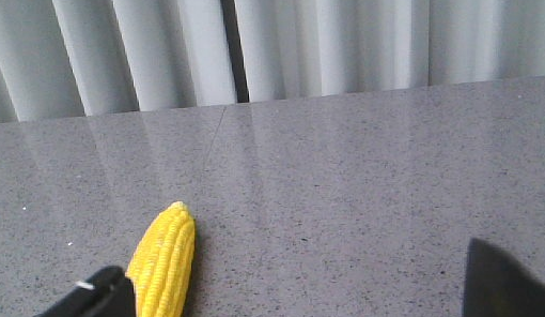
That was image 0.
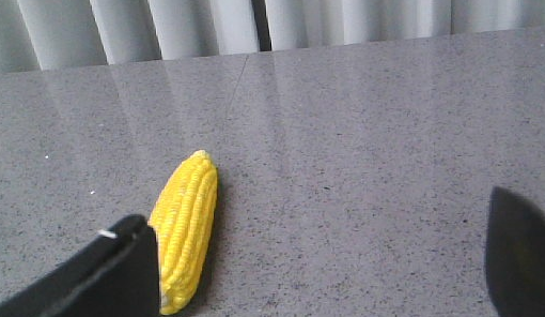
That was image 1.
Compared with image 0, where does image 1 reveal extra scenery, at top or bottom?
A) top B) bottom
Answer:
B
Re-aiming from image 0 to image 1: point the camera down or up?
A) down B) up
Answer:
A
